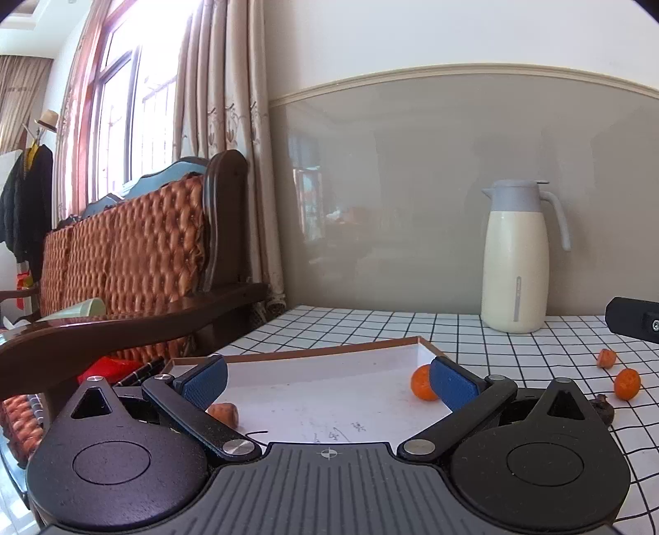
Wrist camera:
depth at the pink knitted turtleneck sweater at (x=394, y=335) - No pink knitted turtleneck sweater visible.
range to pixel (x=397, y=134) - 62 centimeters.
camera depth of pixel (x=563, y=403) - 7 centimeters.
brownish-orange fruit pixel - (x=224, y=412)
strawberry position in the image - No strawberry in this image.
